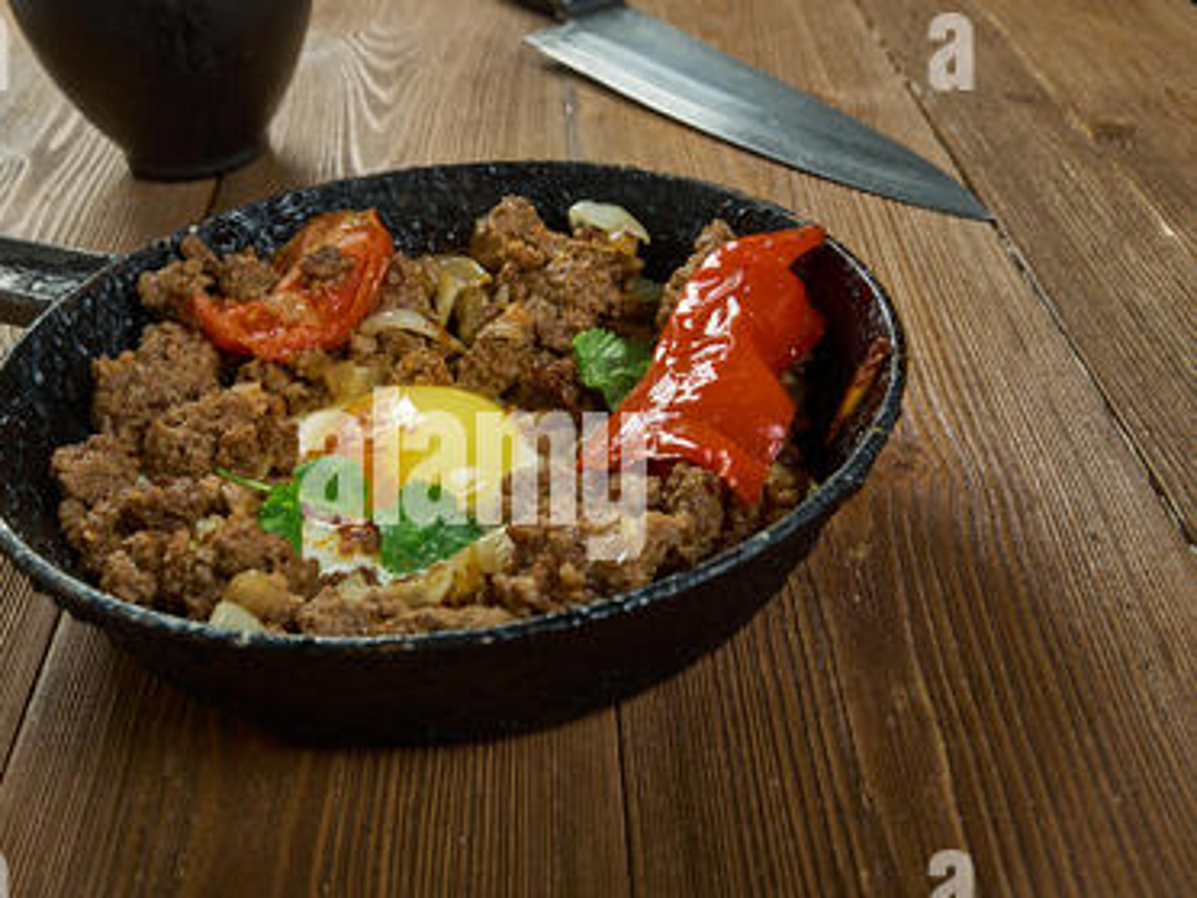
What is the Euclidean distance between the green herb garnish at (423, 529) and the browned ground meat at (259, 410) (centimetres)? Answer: Just about 6 cm.
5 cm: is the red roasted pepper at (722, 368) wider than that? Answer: no
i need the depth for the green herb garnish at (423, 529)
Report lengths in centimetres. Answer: 43 cm from the camera.
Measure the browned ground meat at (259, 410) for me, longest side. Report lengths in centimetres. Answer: 18 cm.
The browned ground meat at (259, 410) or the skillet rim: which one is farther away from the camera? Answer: Farther: the browned ground meat
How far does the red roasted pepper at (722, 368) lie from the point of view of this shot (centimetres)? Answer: 44 cm or so.
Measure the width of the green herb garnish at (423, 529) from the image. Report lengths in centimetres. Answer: Just about 2 cm.
